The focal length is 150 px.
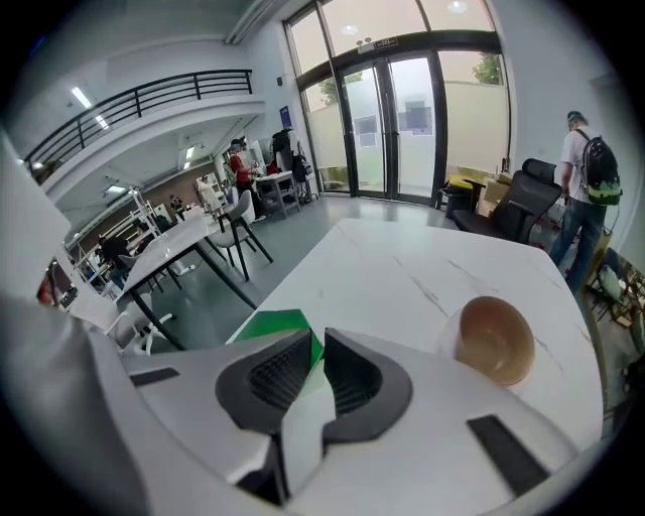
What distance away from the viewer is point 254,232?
2.563m

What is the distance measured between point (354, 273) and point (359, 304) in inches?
3.00

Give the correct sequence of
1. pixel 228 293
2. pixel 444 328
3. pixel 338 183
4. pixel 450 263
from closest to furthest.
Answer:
pixel 444 328, pixel 450 263, pixel 228 293, pixel 338 183

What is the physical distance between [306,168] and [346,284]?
305.7cm

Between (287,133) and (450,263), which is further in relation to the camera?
(287,133)

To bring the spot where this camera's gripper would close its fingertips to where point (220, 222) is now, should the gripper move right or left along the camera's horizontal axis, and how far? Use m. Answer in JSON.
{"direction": "left", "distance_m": 1.120}

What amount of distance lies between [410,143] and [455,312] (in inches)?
106.86

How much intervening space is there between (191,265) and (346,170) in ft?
10.747

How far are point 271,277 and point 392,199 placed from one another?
244.3cm

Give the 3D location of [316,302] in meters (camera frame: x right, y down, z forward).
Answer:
(-0.005, 0.087, 0.263)

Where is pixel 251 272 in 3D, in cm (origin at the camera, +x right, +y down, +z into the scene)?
(-79.2, 21.4, 166.6)

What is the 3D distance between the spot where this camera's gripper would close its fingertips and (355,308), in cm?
15.3

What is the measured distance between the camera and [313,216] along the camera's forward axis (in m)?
2.614

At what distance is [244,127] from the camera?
11.503ft

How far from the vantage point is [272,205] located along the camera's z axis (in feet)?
10.349

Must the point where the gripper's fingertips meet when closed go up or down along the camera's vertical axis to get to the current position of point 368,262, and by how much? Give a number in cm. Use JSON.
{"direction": "up", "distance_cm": 3.5}

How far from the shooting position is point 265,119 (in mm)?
2874

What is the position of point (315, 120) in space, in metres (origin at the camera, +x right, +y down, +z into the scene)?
(-0.082, -2.783, 2.562)

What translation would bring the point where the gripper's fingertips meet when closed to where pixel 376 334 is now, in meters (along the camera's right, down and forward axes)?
(0.089, 0.063, 0.092)

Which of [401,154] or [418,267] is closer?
[418,267]

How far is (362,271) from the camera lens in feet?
1.000

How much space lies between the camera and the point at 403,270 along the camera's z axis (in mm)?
283

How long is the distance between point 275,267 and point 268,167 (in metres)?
2.702

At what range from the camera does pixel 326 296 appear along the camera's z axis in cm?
27.1

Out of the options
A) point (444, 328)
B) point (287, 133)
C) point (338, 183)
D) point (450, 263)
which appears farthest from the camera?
point (338, 183)

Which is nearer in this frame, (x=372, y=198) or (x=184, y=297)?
(x=184, y=297)

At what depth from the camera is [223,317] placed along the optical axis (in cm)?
120.0
